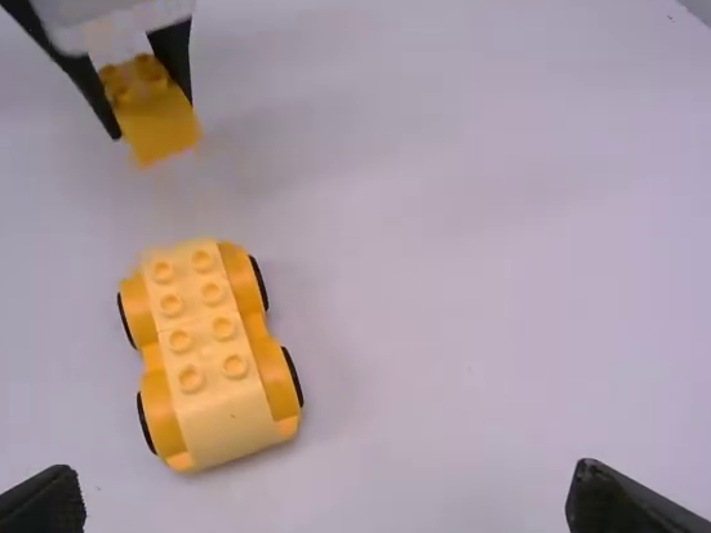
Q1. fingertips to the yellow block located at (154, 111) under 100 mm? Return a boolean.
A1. false

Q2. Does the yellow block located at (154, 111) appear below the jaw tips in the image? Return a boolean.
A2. false

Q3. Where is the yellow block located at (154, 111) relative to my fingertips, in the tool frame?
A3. left by 72 mm, up by 53 mm, forward by 159 mm

